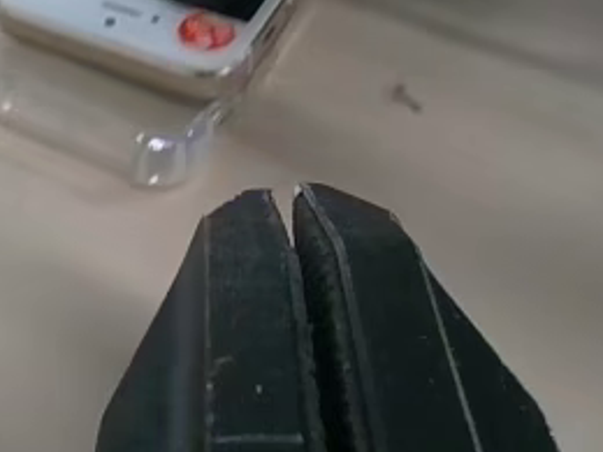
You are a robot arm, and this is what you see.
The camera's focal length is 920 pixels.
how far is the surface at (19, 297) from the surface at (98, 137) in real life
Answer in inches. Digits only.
1.5
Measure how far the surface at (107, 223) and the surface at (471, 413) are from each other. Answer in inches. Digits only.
4.0
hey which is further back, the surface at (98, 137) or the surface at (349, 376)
surface at (98, 137)
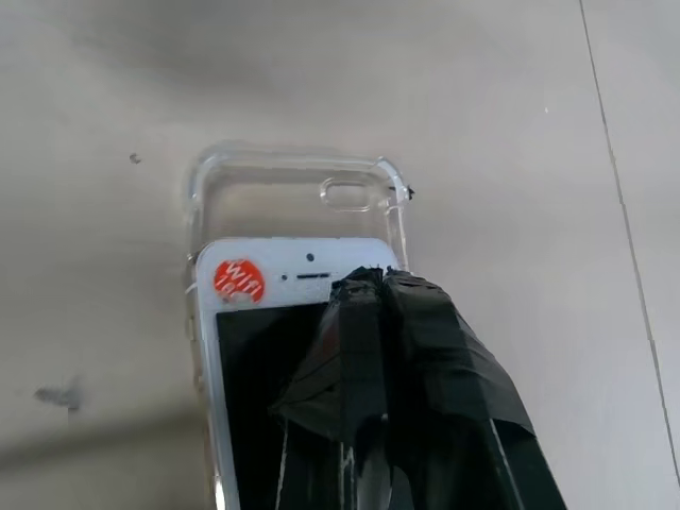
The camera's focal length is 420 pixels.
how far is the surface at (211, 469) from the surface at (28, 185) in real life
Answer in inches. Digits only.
2.7
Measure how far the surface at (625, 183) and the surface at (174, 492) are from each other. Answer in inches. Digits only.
8.0
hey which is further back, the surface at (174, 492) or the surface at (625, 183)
surface at (625, 183)
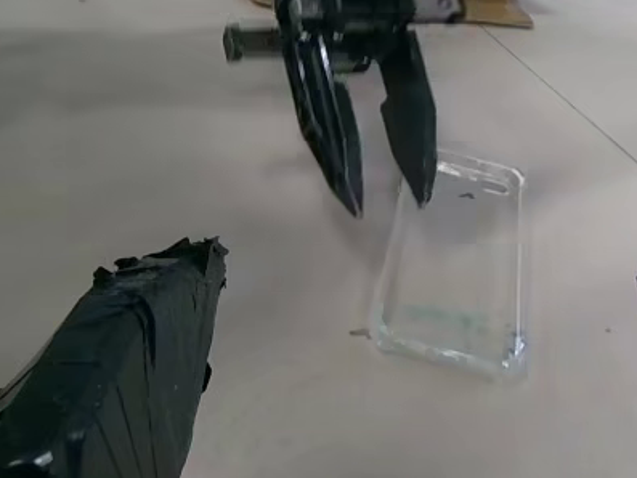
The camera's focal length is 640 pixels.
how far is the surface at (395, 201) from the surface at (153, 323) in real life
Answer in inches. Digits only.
8.6
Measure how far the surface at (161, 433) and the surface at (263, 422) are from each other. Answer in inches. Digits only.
5.3
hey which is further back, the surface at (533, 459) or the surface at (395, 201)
surface at (395, 201)
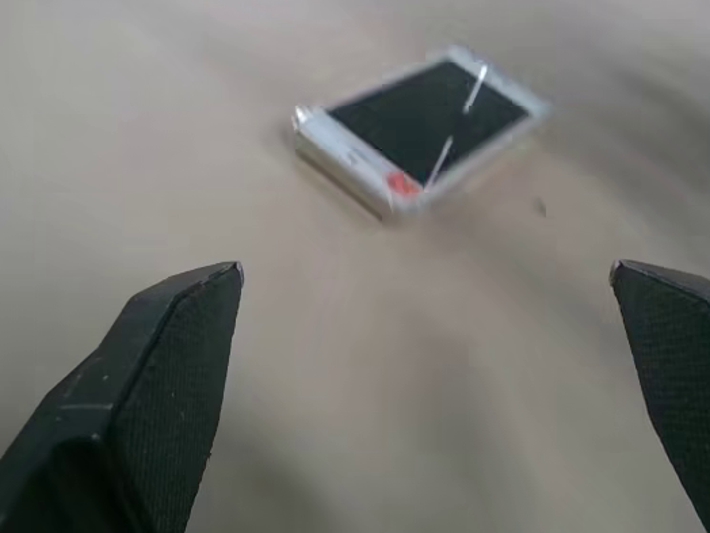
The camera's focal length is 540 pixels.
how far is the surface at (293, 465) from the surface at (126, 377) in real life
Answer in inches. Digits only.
2.3
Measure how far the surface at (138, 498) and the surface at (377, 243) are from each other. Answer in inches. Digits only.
5.0
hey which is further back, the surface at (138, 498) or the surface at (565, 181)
surface at (565, 181)
